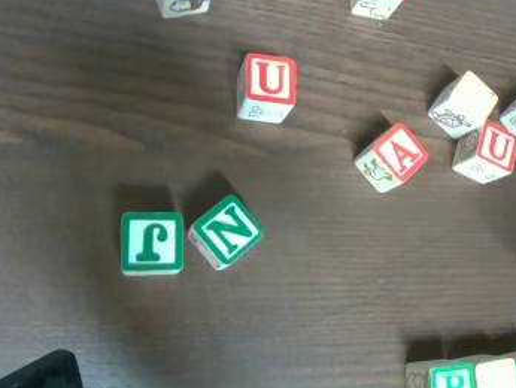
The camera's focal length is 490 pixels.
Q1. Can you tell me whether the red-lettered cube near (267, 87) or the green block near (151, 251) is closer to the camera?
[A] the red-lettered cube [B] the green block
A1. [B]

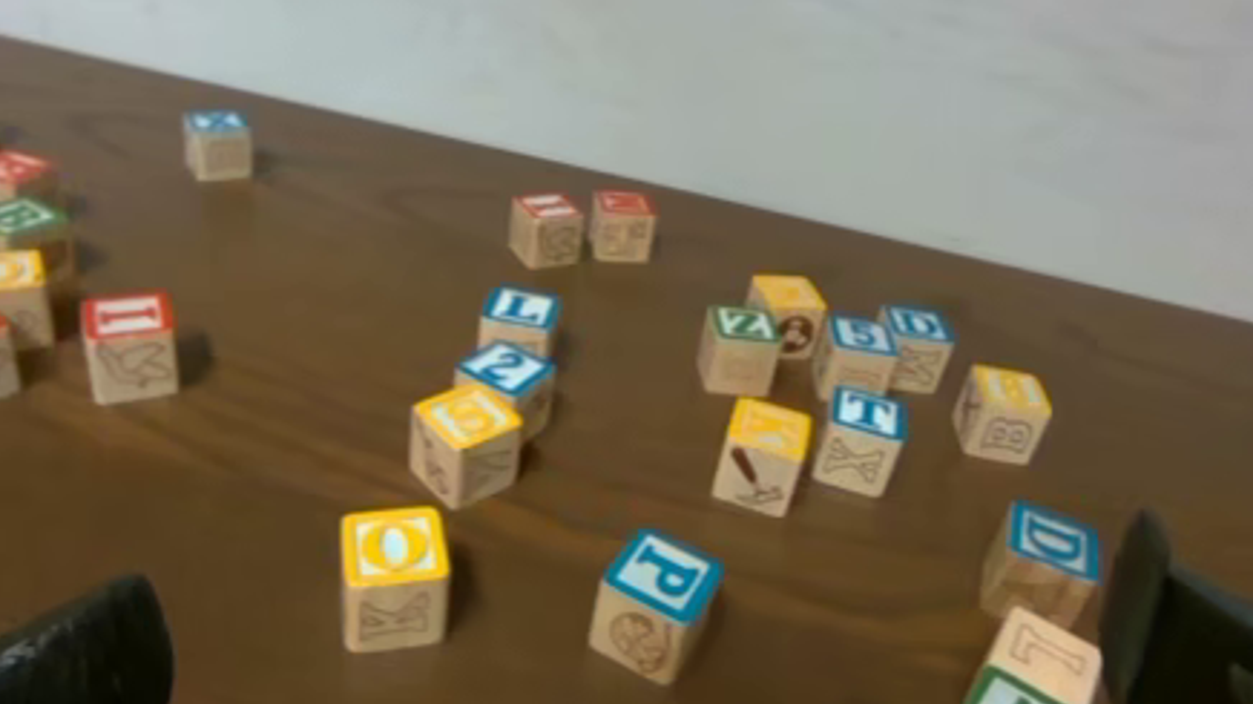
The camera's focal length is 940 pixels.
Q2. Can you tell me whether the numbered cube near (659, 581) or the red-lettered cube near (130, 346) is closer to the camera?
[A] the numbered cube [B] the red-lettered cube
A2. [A]

